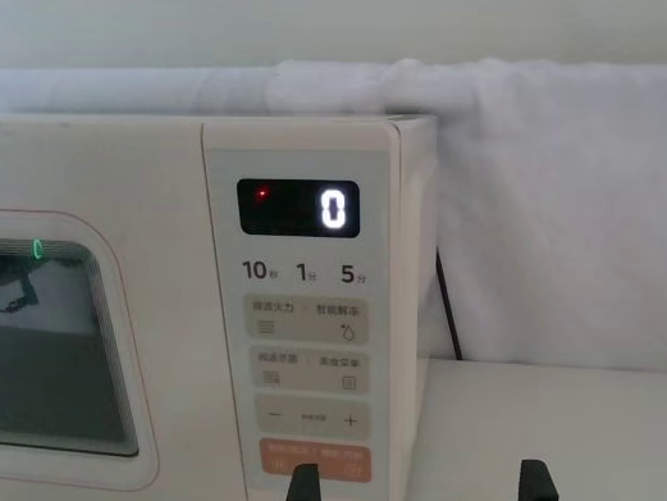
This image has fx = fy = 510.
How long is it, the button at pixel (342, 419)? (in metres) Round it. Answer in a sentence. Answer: From one end to the other, the button at pixel (342, 419) is roughly 0.06 metres.
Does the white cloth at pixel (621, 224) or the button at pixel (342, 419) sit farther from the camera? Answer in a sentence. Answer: Depth comparison of the white cloth at pixel (621, 224) and the button at pixel (342, 419): the farther is the white cloth.
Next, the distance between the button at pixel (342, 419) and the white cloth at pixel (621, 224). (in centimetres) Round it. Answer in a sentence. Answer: Measured in 3D, the distance from the button at pixel (342, 419) to the white cloth at pixel (621, 224) is 36 centimetres.
